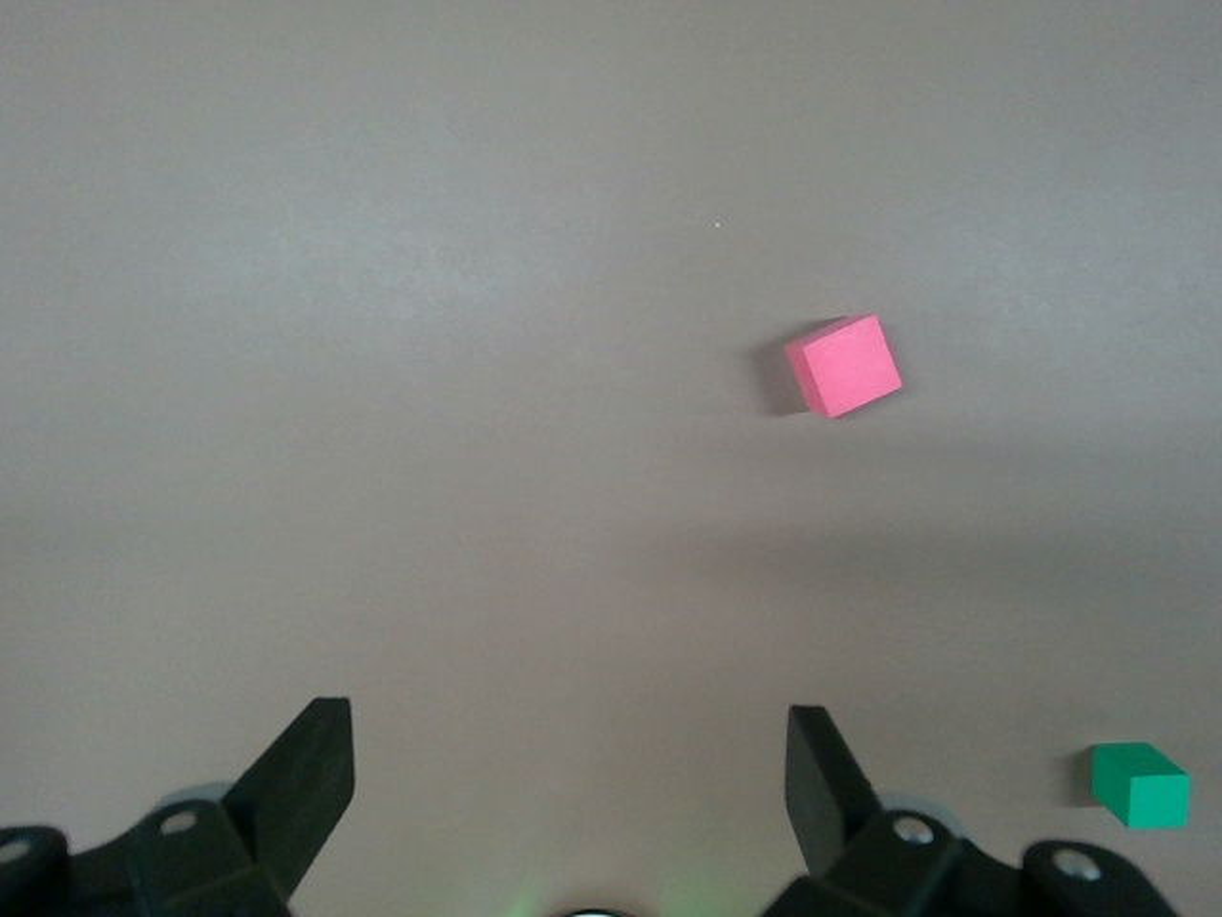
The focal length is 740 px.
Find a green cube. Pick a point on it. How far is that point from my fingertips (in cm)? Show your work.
Where the fingertips would meet: at (570, 746), depth ≈ 16.4 cm
Green cube: at (1138, 786), depth ≈ 61.9 cm
Forward = object depth − fingertip depth = 61.9 − 16.4 = 45.5 cm
Right of the fingertips ≈ 45.1 cm
Down from the fingertips ≈ 20.7 cm
Straight-line distance = √(forward² + right² + down²) = √(45.5² + 45.1² + 20.7²) = 67.3 cm
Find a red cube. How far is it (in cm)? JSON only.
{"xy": [844, 365], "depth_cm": 55.5}
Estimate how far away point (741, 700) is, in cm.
66.1
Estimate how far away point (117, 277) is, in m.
0.601
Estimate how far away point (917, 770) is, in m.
0.672
